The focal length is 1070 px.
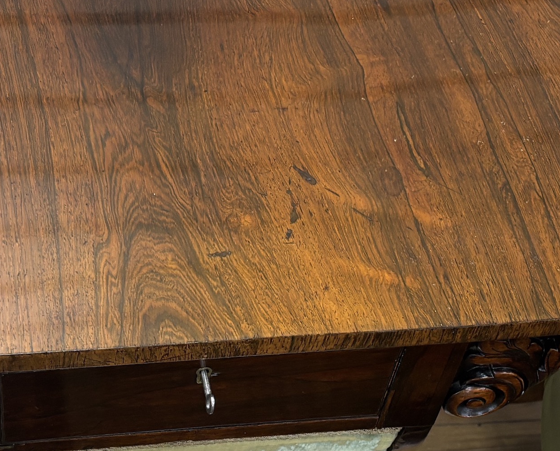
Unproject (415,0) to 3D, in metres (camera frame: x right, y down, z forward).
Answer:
(0.10, -0.17, 0.82)

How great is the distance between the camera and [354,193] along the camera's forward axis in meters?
0.70

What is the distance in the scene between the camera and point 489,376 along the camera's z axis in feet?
2.47

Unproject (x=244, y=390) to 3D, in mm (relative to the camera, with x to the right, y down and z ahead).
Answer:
(-26, 117, 755)

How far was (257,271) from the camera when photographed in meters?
0.65

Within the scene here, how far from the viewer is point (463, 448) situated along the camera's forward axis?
138 cm

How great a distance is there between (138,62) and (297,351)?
9.6 inches

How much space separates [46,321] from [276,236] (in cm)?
15

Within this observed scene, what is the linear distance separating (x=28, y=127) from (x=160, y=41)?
0.41 ft

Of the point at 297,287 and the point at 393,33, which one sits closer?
the point at 297,287

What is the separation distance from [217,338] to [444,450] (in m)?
0.83

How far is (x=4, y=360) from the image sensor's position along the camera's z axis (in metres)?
0.59

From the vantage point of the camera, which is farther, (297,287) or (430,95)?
(430,95)

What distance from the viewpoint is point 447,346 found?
73 centimetres

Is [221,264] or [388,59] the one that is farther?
[388,59]

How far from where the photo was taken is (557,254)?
69 cm

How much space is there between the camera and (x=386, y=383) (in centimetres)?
78

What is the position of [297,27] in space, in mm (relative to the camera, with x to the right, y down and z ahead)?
(12, -145, 791)

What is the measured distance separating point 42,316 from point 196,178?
0.47ft

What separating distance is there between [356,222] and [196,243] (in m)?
0.10

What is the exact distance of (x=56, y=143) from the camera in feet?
2.26
